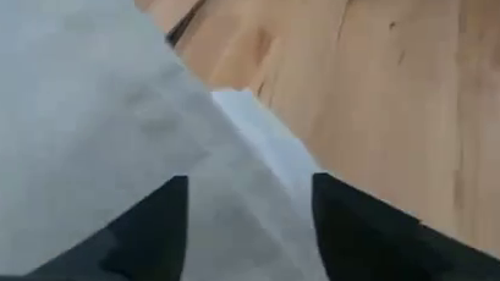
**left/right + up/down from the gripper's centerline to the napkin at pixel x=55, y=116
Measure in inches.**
I'd say 2.3 inches to the left and 0.6 inches up.

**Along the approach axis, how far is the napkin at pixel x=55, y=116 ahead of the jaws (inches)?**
0.7 inches more.

